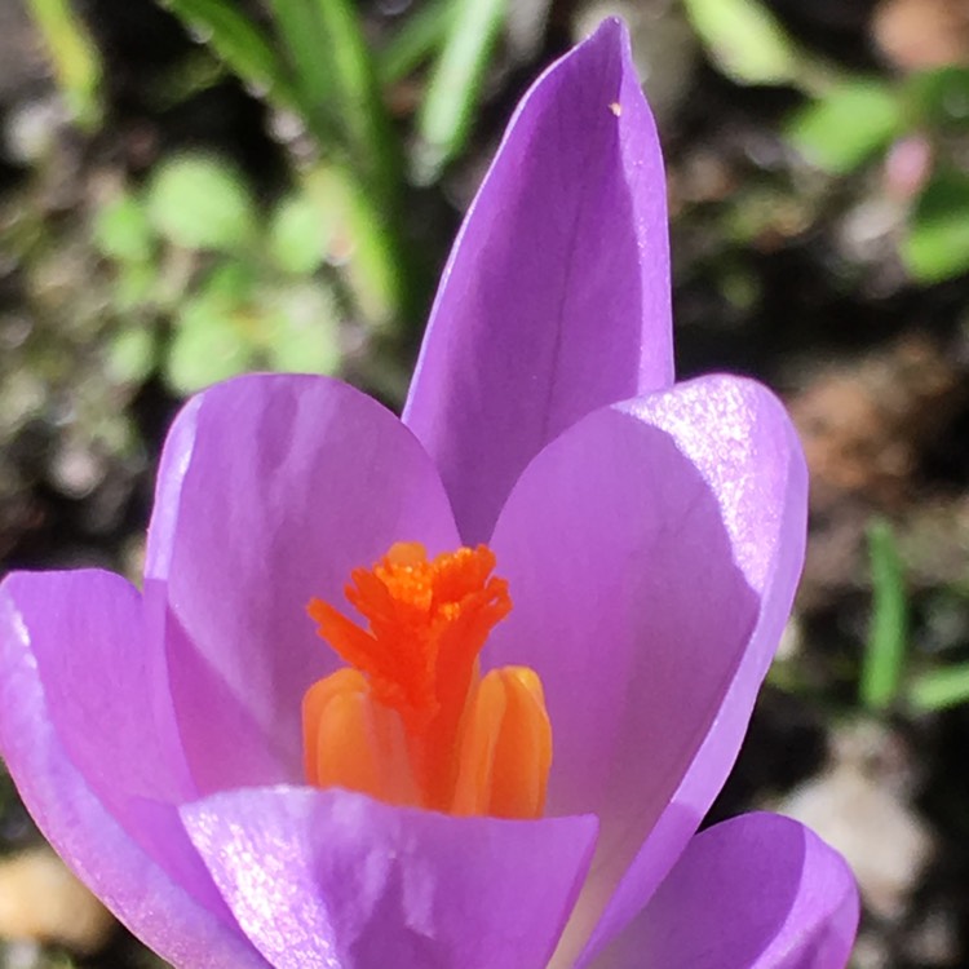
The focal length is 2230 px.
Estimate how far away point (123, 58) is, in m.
0.22
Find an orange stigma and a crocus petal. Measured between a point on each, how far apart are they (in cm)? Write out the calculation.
Orange stigma: at (427, 693), depth ≈ 12.0 cm
Crocus petal: at (548, 284), depth ≈ 12.7 cm
Offset across the image ≈ 2.4 cm
Depth offset = 12.7 − 12.0 = 0.7 cm
Straight-line distance = √(offset across the image² + depth offset²) = √(2.4² + 0.7²) = 2.5 cm
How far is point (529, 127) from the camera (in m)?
0.12
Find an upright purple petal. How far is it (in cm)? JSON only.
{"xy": [647, 605], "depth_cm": 12.2}
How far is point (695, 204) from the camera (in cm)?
21.7
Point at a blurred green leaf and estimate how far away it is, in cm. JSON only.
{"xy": [884, 620], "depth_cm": 16.6}
